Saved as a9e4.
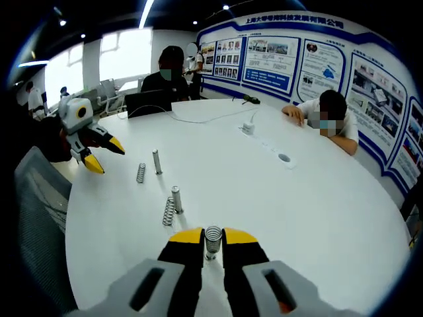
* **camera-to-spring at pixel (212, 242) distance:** 11 cm
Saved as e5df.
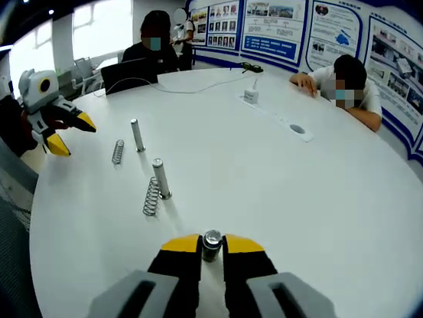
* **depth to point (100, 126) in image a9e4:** 23 cm
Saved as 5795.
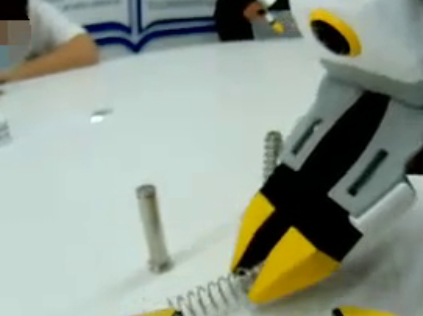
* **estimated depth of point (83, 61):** 96 cm
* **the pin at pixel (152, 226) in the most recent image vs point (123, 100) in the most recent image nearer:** the pin at pixel (152, 226) in the most recent image
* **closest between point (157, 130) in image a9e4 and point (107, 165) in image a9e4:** point (107, 165) in image a9e4
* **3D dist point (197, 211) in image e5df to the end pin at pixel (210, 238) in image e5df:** 8 cm
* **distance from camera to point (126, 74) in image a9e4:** 298 cm
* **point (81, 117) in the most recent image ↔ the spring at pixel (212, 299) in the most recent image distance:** 40 cm
